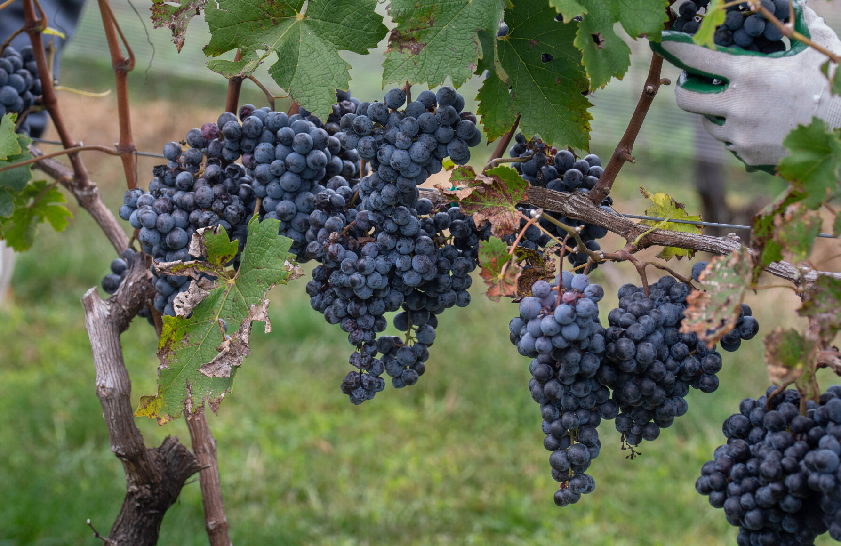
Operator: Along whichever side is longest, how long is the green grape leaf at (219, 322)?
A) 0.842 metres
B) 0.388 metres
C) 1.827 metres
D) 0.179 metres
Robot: D
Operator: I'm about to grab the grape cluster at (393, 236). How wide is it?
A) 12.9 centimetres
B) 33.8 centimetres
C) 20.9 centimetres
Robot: A
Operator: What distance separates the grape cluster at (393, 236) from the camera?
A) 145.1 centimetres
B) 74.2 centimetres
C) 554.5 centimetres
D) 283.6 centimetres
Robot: B
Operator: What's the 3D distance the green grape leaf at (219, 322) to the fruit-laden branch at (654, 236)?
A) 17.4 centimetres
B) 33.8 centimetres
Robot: B
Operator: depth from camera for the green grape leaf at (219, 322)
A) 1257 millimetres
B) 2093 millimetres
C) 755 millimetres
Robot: C
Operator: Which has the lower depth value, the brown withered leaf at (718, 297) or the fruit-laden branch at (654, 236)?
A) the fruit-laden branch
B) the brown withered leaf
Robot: B
